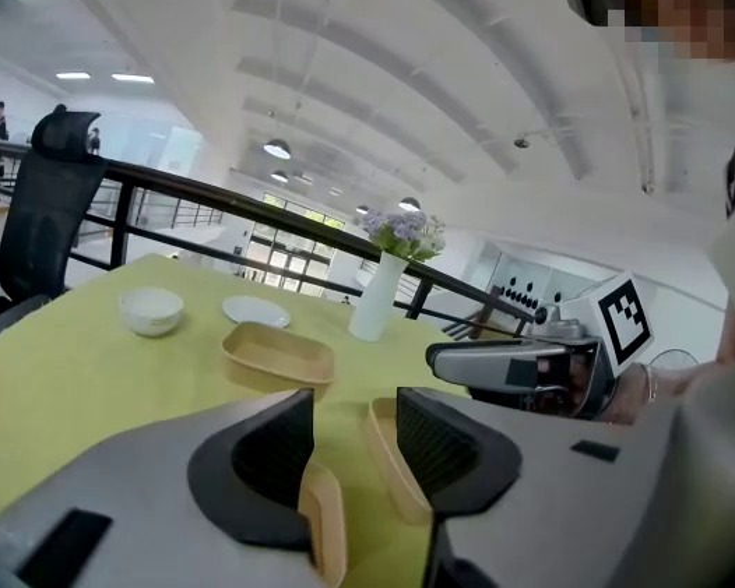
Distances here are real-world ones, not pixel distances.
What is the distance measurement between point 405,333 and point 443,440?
2.206 feet

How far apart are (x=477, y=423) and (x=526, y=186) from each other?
4771mm

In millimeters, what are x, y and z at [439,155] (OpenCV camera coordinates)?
(1509, -2830, 3737)

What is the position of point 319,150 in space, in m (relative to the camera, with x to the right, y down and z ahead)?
(-1.095, -3.325, 4.184)

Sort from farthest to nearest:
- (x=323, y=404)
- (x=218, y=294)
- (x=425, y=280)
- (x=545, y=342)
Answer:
(x=425, y=280) > (x=218, y=294) > (x=323, y=404) > (x=545, y=342)

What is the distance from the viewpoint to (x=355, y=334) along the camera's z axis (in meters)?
0.554

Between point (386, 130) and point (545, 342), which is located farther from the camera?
point (386, 130)

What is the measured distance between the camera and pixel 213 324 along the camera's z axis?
0.331 meters

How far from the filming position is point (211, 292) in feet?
1.411

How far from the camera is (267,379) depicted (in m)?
0.254

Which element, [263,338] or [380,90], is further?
[380,90]

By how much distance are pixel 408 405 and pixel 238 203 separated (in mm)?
796

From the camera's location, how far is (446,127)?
2978 millimetres

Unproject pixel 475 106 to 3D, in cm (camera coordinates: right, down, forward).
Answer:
(166.5, -277.9, 230.3)

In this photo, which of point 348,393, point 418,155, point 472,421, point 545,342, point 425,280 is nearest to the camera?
point 472,421

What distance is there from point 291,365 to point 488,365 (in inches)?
11.66

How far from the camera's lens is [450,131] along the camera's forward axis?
3.035m

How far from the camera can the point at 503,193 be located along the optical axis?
3627 mm

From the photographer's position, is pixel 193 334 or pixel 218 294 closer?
pixel 193 334

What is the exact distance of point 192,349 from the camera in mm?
255

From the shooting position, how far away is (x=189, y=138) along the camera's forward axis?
111.58 inches

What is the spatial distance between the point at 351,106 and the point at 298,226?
12.845ft

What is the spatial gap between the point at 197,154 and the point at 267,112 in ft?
5.656
